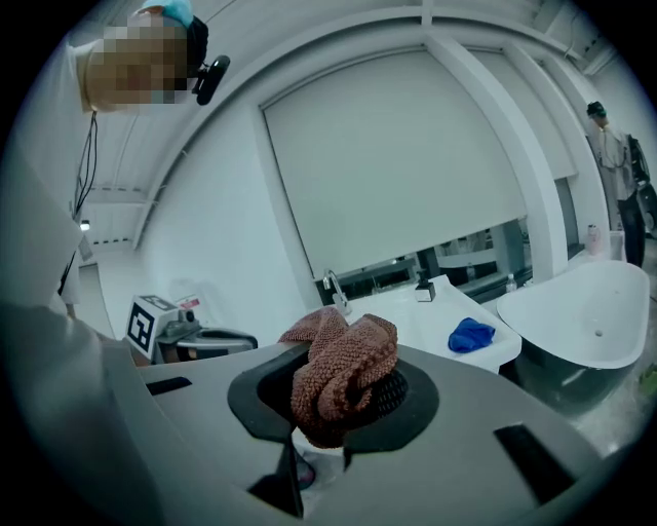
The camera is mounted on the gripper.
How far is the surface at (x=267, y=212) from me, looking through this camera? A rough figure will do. 87 centimetres
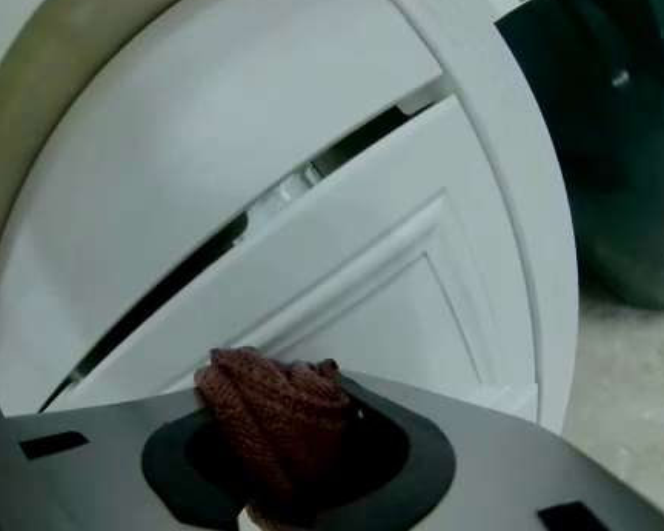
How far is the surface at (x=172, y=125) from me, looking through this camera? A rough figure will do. 7 centimetres
